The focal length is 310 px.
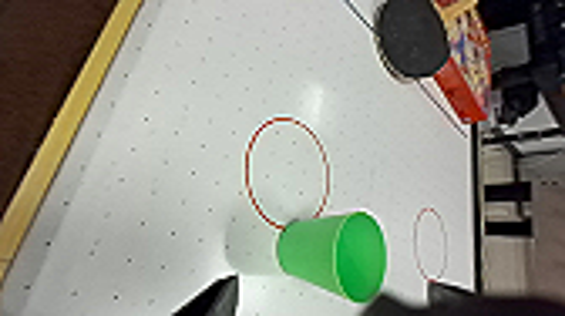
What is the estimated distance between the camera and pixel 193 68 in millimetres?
272

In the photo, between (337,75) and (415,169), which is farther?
(415,169)

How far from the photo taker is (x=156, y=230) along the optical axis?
233mm

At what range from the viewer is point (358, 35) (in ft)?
1.488

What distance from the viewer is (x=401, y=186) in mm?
475

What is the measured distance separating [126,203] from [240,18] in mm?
212

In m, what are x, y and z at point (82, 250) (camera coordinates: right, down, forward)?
(-0.132, 0.061, 0.201)

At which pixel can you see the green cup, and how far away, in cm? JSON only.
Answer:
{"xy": [331, 257], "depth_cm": 24.2}

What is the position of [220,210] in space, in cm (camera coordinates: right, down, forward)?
(-5.5, 4.6, 27.0)

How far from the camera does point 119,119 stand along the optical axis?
0.226m

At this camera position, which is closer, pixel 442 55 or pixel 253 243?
pixel 253 243

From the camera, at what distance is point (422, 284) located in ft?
1.562

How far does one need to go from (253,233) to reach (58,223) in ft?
0.500

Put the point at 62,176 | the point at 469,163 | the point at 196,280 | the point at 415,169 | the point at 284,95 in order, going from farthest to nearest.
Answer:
the point at 469,163 → the point at 415,169 → the point at 284,95 → the point at 196,280 → the point at 62,176

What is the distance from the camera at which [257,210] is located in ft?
0.970

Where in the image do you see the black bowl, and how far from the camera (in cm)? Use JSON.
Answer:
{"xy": [411, 38], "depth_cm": 50.4}

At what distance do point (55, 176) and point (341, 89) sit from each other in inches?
12.89

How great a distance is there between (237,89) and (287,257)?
0.170 metres

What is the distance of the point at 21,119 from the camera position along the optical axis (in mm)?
818
